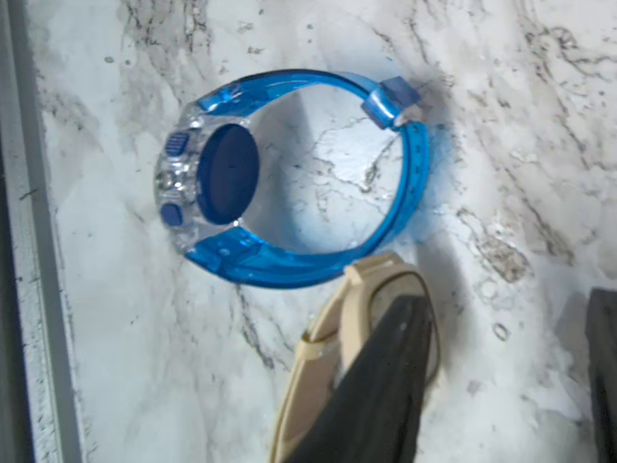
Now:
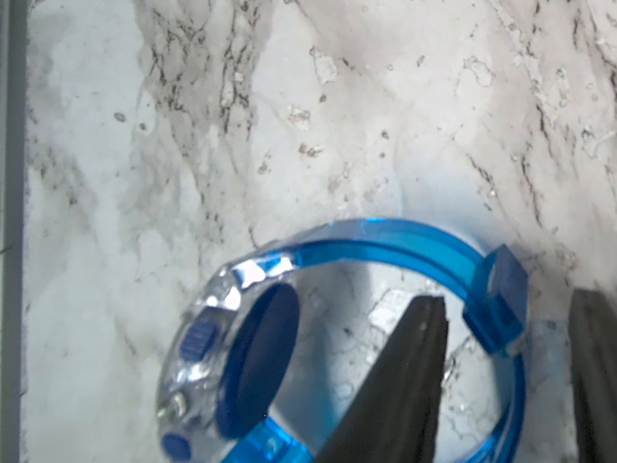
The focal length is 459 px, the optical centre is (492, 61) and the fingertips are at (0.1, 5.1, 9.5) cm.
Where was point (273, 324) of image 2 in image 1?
[233, 147]
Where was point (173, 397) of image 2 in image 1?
[163, 174]
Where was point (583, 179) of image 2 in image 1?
[454, 24]
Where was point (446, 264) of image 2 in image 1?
[352, 81]
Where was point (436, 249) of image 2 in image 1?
[346, 76]
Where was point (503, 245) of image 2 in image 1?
[399, 77]
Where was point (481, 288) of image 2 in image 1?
[376, 88]
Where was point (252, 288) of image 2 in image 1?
[212, 114]
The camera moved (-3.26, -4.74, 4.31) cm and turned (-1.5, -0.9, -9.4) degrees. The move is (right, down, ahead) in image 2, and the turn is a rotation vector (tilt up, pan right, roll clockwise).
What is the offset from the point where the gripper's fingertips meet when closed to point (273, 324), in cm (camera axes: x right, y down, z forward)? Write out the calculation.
In image 1: (233, 147)
Lens distortion: small
With the camera's turn undone = (233, 147) rotated by (1.5, 0.9, 9.4) degrees = (234, 92)
Disparity in y = 92 - 324 = -232 px
Pixels from centre = 92 - 61 = 31 px
Depth = (focal length * move down - pixels from centre * move ahead) / disparity = (459 * (-4.74) - 31 * 4.31) / (-232) = (-2175.66 - 133.61) / (-232) = -2309.27 / (-232) = 10.0 cm
Right of the camera ≈ -4.8 cm
Down from the camera ≈ 5.3 cm
From the fingertips = (right, down, depth) - fingertips = (-4.8, 5.3, 10.0) - (0.1, 5.1, 9.5) = (-4.9, 0.2, 0.5) cm
Is that point where the fingertips would close? maybe
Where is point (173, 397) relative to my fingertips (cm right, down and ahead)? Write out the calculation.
In image 1: (163, 174)
Lens distortion: small
With the camera's turn undone = (163, 174) rotated by (1.5, 0.9, 9.4) degrees = (162, 107)
Disparity in y = 107 - 397 = -290 px
Pixels from centre = 107 - 61 = 46 px
Depth = (focal length * move down - pixels from centre * move ahead) / disparity = (459 * (-4.74) - 46 * 4.31) / (-290) = (-2175.66 - 198.26) / (-290) = -2373.92 / (-290) = 8.2 cm
Right of the camera ≈ -5.7 cm
Down from the camera ≈ 5.6 cm
From the fingertips = (right, down, depth) - fingertips = (-5.7, 5.6, 8.2) - (0.1, 5.1, 9.5) = (-5.8, 0.5, -1.3) cm
Is that point where the fingertips would close? no
